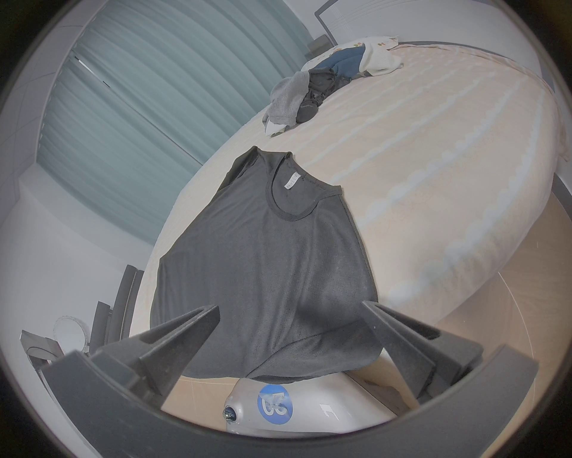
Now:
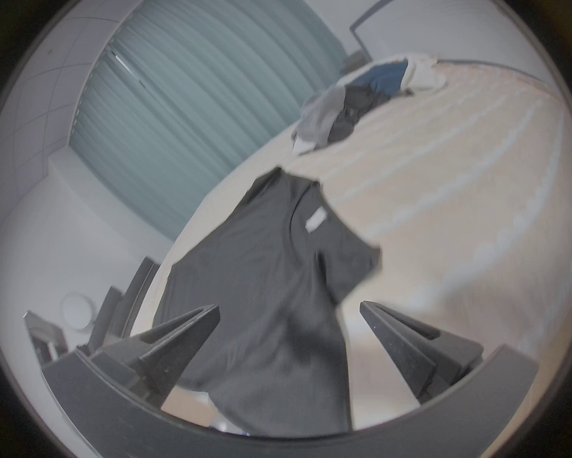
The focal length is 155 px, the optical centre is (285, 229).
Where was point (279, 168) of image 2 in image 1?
[255, 147]
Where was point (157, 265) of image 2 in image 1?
[141, 270]
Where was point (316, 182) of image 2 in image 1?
[289, 153]
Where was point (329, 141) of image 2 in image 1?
[297, 122]
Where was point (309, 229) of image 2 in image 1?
[288, 186]
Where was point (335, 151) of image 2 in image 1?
[302, 129]
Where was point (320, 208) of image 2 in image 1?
[295, 173]
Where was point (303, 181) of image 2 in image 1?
[278, 155]
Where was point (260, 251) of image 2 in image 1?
[249, 214]
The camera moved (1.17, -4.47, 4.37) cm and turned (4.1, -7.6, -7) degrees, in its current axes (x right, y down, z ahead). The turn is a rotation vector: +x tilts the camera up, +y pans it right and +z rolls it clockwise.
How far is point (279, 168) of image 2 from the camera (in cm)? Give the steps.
Same point in image 1: (255, 147)
Lens distortion: small
Without the rotation = (255, 147) rotated by (-4.1, 7.6, 7) degrees = (286, 160)
Shift in y = 160 - 168 = -8 px, too small to triangulate
Depth by eye ≈ 34.6 cm
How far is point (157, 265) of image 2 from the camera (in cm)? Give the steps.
Same point in image 1: (141, 270)
Lens distortion: too large to triangulate
Depth by eye ≈ 182.4 cm
